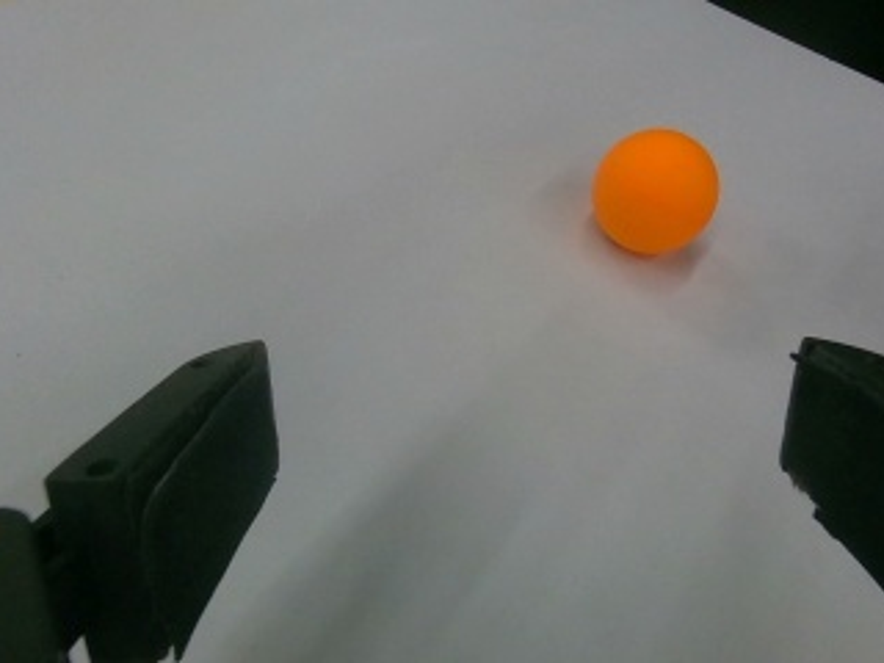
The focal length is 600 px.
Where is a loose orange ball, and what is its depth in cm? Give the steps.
Location: (656, 191)
Endpoints: (626, 248), (685, 132)
Size in the image = √((685 - 626)² + (248 - 132)²) = 130 px
True size ≈ 3.9 cm
Depth = focal length × true size / size in the image = 600 × 3.9 / 130 = 18.0 cm
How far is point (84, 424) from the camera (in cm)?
14.2
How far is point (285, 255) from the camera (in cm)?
18.2
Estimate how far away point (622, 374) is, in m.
0.17
